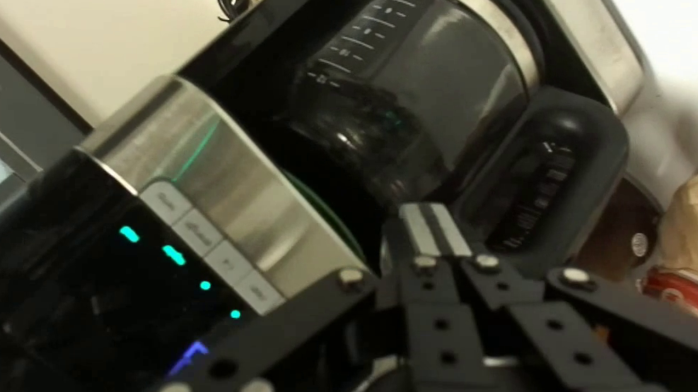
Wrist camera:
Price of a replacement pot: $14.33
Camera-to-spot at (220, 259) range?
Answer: 20.5 centimeters.
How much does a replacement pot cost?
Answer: A replacement pot costs $14.33.
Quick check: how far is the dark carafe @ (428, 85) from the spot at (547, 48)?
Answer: 7.9 centimeters.
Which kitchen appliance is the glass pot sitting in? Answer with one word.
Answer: Coffeemaker
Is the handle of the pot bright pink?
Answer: No, it's black.
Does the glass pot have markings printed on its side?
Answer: Yes, there are white markings printed on the glass.
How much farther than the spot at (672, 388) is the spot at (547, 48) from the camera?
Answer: 19.1 centimeters.
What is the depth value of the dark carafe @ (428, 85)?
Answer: 27.3 centimeters.
